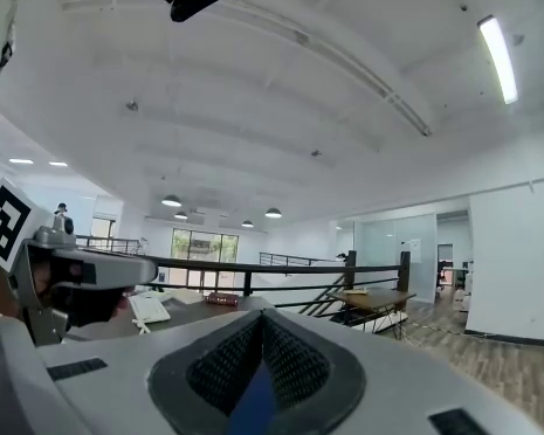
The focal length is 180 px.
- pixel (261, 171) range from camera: 547 cm
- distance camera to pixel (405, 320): 254 cm
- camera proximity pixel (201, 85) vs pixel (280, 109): Pixel (201, 85)
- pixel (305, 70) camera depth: 213 cm
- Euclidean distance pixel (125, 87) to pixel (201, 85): 145 cm
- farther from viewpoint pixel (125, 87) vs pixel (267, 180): Pixel (267, 180)
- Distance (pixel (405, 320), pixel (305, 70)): 450 cm
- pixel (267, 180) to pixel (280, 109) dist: 296 cm
